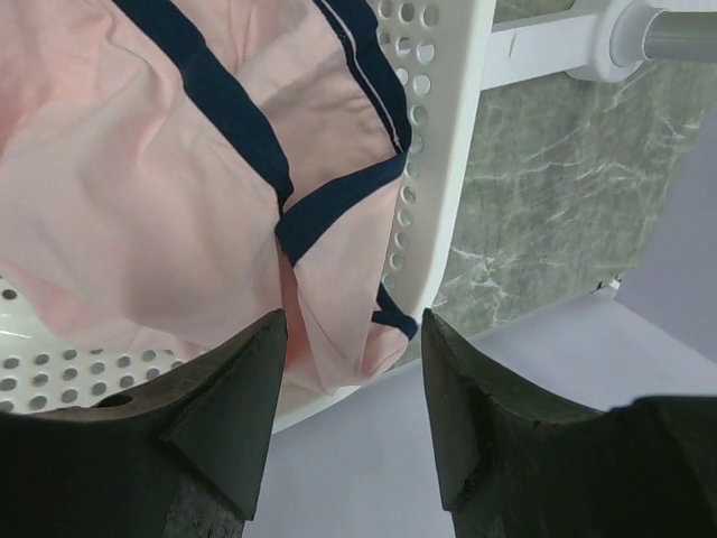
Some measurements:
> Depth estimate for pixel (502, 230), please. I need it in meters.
0.352 m
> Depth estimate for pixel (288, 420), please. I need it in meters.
0.209 m
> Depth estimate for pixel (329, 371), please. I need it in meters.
0.183 m
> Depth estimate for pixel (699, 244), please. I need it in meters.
0.445 m
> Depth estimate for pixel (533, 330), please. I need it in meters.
0.493 m
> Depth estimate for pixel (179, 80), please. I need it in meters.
0.162 m
